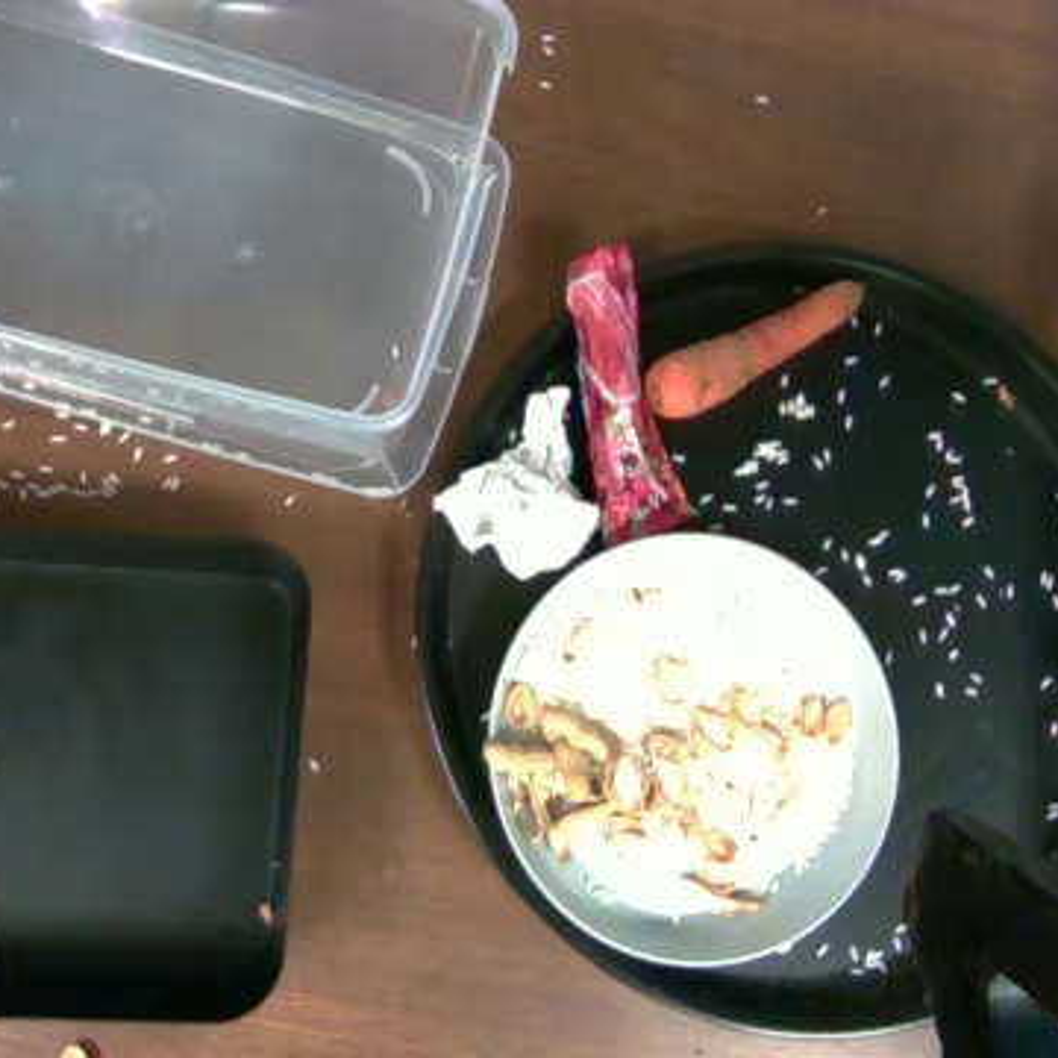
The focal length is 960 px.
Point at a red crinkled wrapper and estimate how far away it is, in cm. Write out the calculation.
Pixel: (645, 504)
Edges: (583, 257), (651, 534)
Apparent size = sqrt((651 - 583)**2 + (534 - 257)**2) = 285 px
True size ~ 13.0 cm
Distance from the camera = focal length * true size / apparent size = 960 * 13.0 / 285 = 43.8 cm
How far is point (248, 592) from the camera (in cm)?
42.7
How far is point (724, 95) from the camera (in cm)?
49.7
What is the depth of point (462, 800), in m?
0.406
